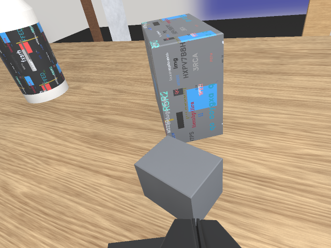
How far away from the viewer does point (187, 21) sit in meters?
0.196

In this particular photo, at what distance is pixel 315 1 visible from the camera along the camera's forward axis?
6.148 feet

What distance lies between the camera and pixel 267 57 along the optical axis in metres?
0.338

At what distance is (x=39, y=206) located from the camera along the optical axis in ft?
0.559

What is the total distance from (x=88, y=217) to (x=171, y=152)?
0.255ft

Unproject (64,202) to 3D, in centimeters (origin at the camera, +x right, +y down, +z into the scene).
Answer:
(-8.0, 6.2, 17.0)

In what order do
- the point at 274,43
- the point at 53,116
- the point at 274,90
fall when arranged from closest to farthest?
the point at 274,90
the point at 53,116
the point at 274,43

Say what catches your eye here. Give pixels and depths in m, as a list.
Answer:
- bottle (29,53): 0.289 m
- box (187,75): 0.166 m
- block (181,178): 0.127 m

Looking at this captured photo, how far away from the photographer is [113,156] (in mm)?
205

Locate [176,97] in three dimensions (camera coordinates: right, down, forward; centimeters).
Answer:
(0.9, -2.2, 17.5)

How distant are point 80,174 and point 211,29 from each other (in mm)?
164

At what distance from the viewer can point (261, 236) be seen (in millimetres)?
128

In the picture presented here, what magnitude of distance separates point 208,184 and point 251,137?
9.0cm

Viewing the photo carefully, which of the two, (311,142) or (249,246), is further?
(311,142)

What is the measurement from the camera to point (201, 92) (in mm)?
176

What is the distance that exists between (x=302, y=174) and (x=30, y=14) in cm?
35.3

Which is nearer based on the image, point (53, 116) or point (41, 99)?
point (53, 116)

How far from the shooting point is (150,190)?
149mm
